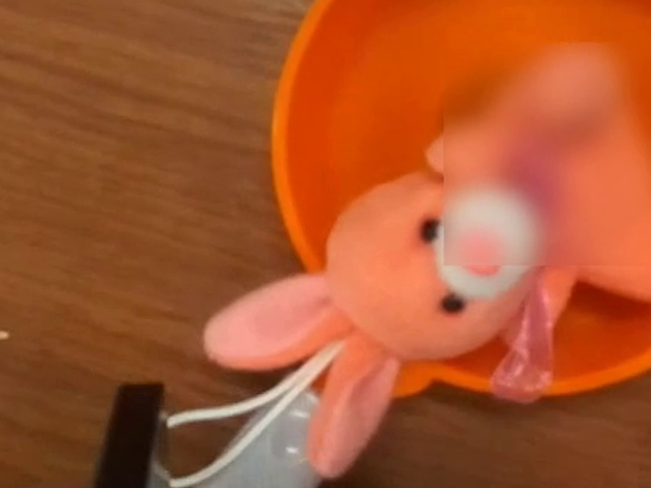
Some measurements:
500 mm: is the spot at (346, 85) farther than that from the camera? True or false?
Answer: false
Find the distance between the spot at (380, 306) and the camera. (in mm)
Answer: 177 mm
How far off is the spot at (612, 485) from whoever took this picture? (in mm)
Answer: 214 mm
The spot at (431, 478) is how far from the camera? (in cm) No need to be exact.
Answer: 22 cm
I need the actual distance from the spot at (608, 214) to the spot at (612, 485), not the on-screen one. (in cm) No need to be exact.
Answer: 6 cm
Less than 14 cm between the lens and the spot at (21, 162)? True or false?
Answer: false
